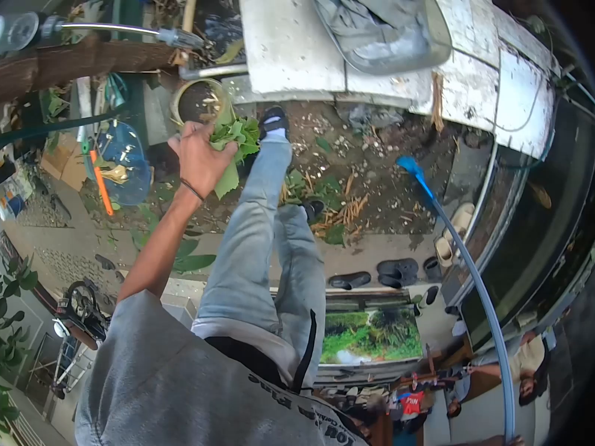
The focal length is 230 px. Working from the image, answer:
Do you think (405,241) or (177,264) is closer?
(177,264)

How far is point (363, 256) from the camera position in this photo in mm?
1357

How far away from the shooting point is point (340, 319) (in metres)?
1.33

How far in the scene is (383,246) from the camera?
1.31 m

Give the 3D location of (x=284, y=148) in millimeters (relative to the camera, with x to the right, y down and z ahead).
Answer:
(-48, -291, 860)

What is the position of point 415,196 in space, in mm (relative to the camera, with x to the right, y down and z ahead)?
(643, -141, 1120)

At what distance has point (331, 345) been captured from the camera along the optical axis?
119.0 centimetres

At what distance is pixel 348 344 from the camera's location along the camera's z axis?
119.9 centimetres

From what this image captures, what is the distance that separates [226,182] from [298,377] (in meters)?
0.42

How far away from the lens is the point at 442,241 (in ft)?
4.13

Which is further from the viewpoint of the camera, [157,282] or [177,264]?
[177,264]

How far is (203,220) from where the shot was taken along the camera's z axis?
4.164 feet

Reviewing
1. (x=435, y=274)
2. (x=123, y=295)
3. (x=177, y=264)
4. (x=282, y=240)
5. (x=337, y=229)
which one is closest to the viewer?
(x=123, y=295)

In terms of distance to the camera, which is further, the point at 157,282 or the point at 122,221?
the point at 122,221

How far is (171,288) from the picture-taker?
1.66 metres

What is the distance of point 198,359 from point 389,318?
1.44m

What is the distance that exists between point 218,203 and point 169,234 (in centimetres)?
93.1

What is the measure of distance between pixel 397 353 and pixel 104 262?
2445 mm

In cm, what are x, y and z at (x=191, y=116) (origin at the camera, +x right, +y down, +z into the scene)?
(-38.2, -40.1, 71.8)

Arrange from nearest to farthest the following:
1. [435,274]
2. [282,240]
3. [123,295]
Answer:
[123,295] → [282,240] → [435,274]

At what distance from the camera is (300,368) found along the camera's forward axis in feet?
1.38

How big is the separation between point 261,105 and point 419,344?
1565mm

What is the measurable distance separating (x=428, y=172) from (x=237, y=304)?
1080mm
